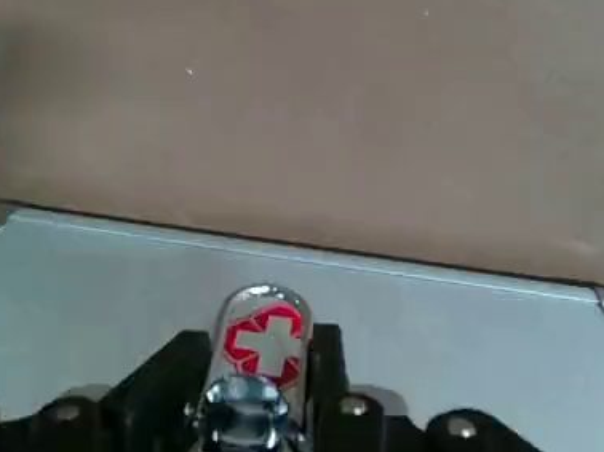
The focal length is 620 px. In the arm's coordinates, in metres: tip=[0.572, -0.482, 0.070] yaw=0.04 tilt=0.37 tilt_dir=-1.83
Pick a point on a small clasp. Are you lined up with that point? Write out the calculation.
Small clasp: at (261, 347)
Where the gripper would land: (259, 347)
Gap right in the image ≈ -0.001 m
Gap up in the image ≈ -0.005 m
Image right, in the arm's axes = (cos(yaw), sin(yaw)) = (cos(0.04), sin(0.04)) = (0.999, 0.040)
Image up, in the arm's axes = (-sin(yaw), cos(yaw)) = (-0.040, 0.999)
Move = gap right × image right + gap up × image up = -0.001 × (0.999, 0.040) + (-0.005) × (-0.040, 0.999) = (-0.001, -0.005) m
Goal = tip + move = (0.572, -0.482) + (-0.001, -0.005) = (0.571, -0.487) m
Distance to move = √((-0.001)² + (-0.005)²) = 0.005 m
Lined up (within 0.02 m)? 0.005 < 0.02, so yes
